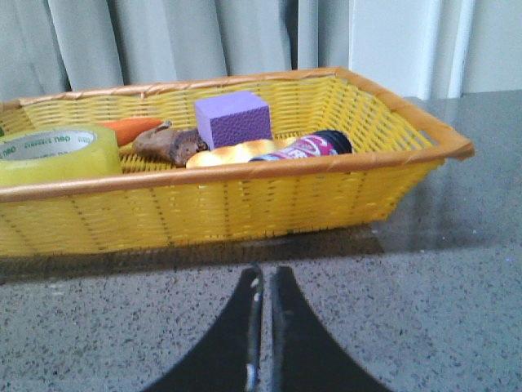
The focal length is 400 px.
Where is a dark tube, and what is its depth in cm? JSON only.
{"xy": [302, 149], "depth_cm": 28.9}
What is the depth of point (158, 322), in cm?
22.4
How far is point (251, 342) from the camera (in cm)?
7.7
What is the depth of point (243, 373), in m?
0.067
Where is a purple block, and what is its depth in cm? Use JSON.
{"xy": [232, 119], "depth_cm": 36.5}
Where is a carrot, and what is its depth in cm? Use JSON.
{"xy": [130, 129], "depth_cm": 42.9}
